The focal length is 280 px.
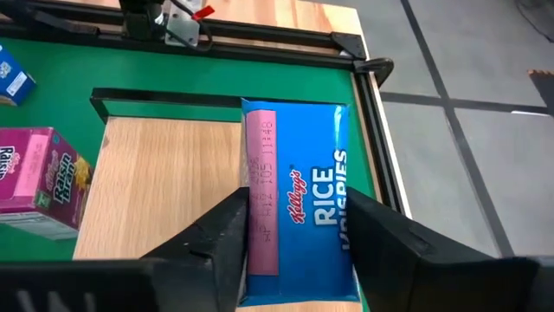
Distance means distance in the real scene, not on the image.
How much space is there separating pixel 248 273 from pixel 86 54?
1.589 ft

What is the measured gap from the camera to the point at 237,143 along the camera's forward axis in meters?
0.24

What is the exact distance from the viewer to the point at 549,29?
230.2 cm

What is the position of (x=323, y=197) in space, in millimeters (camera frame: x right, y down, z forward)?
(16, 14, 93)

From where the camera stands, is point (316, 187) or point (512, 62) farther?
point (512, 62)

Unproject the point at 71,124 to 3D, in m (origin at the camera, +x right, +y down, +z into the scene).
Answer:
(-0.273, -0.041, 0.376)

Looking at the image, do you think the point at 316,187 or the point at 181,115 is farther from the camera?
the point at 181,115

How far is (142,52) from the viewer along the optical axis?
1.481 feet

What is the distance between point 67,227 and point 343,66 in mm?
461

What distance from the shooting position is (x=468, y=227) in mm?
1355

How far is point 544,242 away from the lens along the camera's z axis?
1388mm

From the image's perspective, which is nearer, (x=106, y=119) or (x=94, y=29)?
(x=106, y=119)

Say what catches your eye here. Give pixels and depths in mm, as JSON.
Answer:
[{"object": "printed code", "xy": [259, 216], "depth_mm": 91}, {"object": "box", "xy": [39, 180], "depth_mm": 223}]

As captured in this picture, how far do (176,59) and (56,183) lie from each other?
0.28 m

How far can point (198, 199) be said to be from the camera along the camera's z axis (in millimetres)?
214

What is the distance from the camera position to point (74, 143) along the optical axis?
0.36 meters

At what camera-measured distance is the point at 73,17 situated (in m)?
0.44

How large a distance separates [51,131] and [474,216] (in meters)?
1.69
